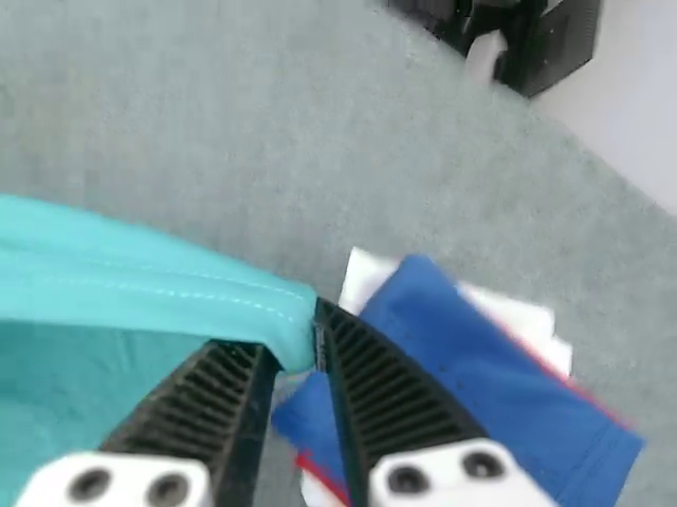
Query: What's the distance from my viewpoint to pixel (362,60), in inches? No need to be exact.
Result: 15 inches
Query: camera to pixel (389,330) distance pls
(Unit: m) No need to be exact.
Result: 0.27 meters
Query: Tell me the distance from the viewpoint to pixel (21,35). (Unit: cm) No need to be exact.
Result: 29 centimeters
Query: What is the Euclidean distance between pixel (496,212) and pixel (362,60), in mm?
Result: 157 millimeters
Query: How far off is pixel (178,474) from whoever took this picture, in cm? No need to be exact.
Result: 7 centimeters
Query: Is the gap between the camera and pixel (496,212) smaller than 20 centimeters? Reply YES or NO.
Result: NO
